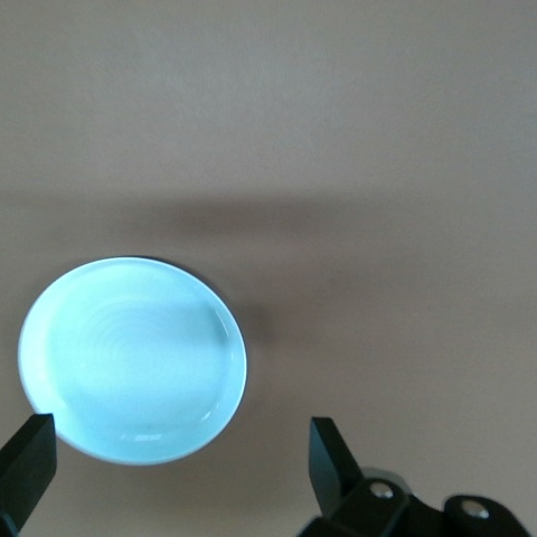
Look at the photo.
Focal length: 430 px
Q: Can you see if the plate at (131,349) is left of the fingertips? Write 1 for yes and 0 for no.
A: 1
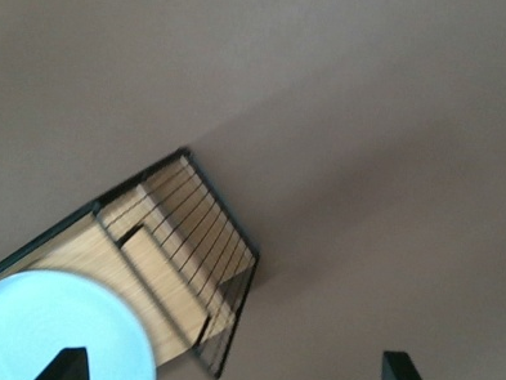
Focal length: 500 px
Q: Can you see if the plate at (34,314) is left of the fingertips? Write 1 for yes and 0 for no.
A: 1
